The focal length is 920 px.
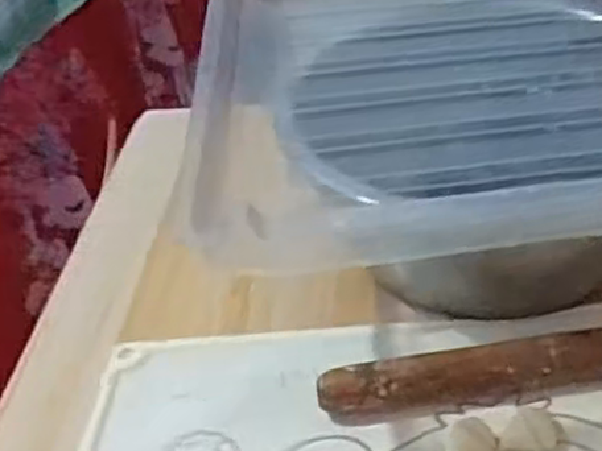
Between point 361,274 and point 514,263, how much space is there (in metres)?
0.121

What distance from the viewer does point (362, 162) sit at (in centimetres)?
56.7

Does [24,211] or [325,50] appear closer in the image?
[325,50]

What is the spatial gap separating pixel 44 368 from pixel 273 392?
0.155 meters

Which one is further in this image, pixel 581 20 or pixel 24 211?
pixel 24 211

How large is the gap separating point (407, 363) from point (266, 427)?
9.2 centimetres

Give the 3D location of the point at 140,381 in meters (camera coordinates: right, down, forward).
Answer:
(-0.094, 0.095, 0.606)

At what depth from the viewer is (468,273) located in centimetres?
58.9

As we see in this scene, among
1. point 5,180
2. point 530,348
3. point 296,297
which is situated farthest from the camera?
point 5,180

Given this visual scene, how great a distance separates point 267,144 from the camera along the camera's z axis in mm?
581

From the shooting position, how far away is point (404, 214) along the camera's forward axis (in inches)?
20.75

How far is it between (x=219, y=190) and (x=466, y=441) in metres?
0.197

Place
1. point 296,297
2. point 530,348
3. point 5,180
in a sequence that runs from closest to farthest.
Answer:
point 530,348 < point 296,297 < point 5,180

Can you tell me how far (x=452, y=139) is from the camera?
1.917 feet

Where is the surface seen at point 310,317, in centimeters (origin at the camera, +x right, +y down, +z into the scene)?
(0.9, 6.1, 63.2)

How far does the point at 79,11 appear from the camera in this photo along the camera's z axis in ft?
4.514

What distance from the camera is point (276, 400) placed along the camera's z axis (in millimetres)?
575

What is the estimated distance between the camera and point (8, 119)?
1251mm

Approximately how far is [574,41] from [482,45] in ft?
0.228

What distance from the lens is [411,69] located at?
659 mm

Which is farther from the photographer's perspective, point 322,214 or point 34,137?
point 34,137

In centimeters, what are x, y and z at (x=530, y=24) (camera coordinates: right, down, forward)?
(17.5, -15.6, 68.8)

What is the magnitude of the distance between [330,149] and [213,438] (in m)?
0.182
